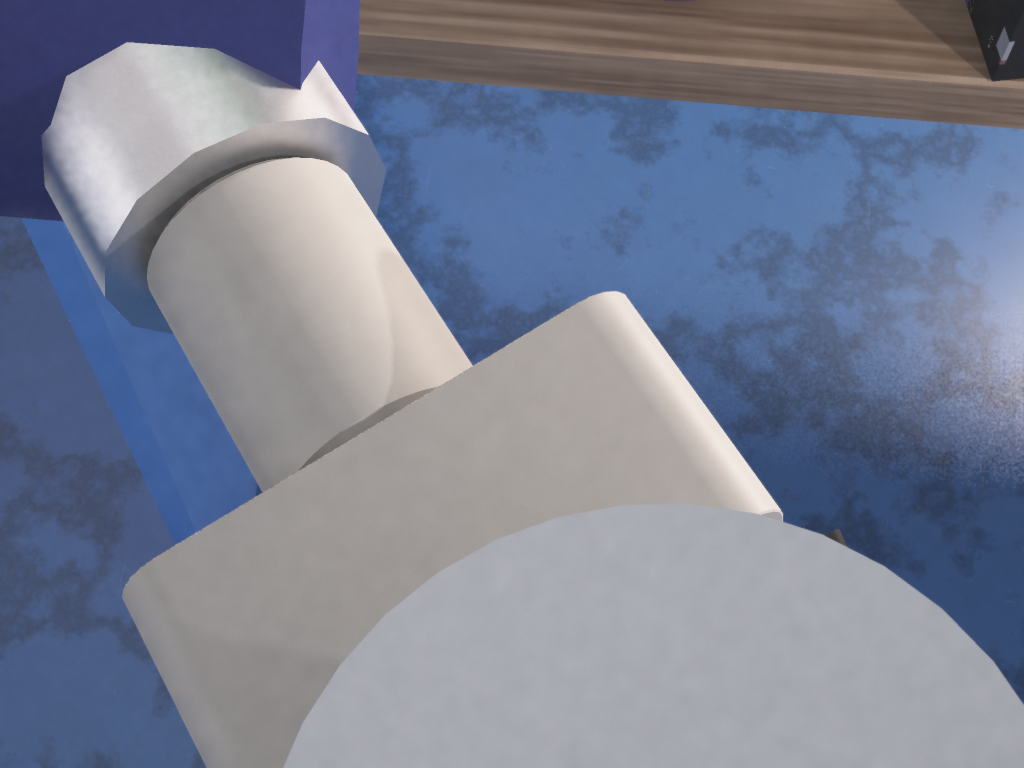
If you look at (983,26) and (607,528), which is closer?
(607,528)

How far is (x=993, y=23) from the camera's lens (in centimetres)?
63.5

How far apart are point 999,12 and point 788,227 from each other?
0.868 m

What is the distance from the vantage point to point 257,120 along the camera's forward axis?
0.365 meters

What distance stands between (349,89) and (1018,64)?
0.305 metres

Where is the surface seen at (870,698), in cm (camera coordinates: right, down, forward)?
(3.9, 3.4, 17.5)

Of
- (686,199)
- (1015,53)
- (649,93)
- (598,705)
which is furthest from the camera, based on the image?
(686,199)

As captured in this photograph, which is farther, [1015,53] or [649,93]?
[649,93]

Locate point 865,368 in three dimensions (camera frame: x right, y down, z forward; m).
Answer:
(0.311, -0.014, 1.429)

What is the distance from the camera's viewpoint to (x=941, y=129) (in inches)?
60.86

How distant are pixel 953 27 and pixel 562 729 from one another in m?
0.540

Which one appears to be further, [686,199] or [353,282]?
[686,199]

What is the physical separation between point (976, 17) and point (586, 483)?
1.327 ft

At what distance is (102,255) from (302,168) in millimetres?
50

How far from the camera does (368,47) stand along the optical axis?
0.660 meters

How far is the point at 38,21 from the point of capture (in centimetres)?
37.5

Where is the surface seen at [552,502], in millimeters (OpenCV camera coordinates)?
(8, 24, 325)

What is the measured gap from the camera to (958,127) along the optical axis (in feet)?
5.076

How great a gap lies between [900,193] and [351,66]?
113.4 centimetres

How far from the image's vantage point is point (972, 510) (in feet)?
4.492

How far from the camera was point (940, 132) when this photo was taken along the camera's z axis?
1.544 m

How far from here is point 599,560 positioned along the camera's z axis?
18.5 cm

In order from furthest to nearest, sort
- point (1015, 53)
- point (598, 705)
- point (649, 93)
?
point (649, 93) → point (1015, 53) → point (598, 705)
